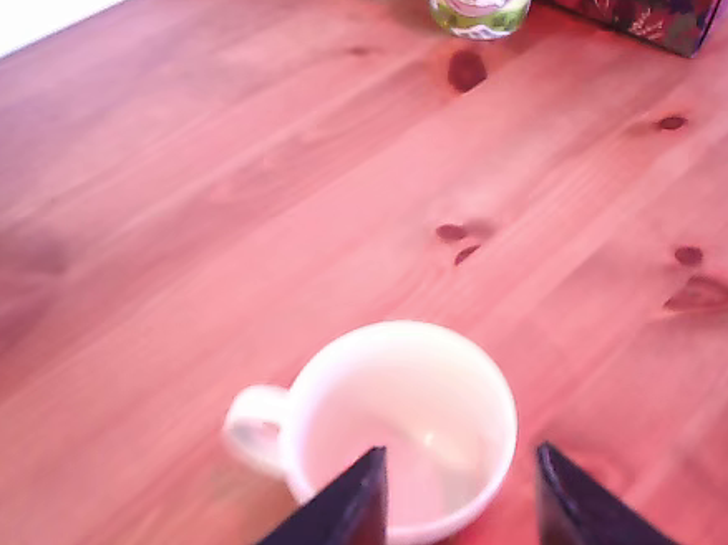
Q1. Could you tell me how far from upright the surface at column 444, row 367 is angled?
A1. 10°.

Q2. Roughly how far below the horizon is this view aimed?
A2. 53°.

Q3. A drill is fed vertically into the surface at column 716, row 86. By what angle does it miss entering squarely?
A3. 0°.

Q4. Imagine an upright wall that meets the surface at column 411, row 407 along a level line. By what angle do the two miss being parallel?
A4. 1°.

